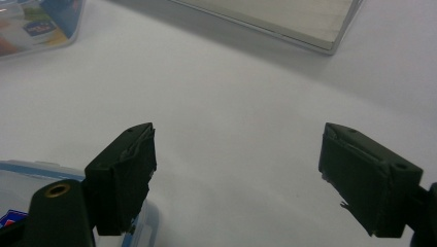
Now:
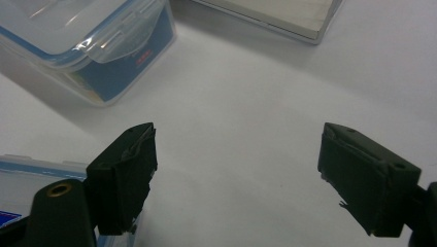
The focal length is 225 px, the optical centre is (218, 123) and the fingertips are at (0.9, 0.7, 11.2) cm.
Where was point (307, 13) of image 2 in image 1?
[322, 24]
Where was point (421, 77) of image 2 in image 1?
out of view
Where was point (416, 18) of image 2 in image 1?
[435, 26]
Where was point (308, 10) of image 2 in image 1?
[323, 21]
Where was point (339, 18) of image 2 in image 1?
[354, 28]
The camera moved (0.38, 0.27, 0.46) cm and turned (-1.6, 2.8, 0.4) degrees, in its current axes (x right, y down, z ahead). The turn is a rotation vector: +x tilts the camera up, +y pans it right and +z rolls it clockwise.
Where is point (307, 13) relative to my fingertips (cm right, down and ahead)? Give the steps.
In image 1: (322, 24)
Lens distortion: small
With the camera's turn undone = (322, 24) rotated by (1.6, -2.8, -0.4) degrees = (309, 18)
Disparity in y = 18 − 13 = 5 px, too small to triangulate
Depth by eye ≈ 22.3 cm
Right of the camera ≈ 9.0 cm
Down from the camera ≈ -11.0 cm
From the fingertips = (right, down, depth) − fingertips = (9.0, -11.0, 22.3) − (0.9, 0.7, 11.2) = (8.1, -11.7, 11.1) cm
Between the fingers? no
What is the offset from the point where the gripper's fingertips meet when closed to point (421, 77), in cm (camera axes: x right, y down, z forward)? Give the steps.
In image 1: out of view, so can't triangulate
Depth by eye ≈ 19.6 cm
Right of the camera ≈ 17.9 cm
Down from the camera ≈ -4.0 cm
From the fingertips = (right, down, depth) − fingertips = (17.9, -4.0, 19.6) − (0.9, 0.7, 11.2) = (17.0, -4.7, 8.4) cm
Between the fingers? no
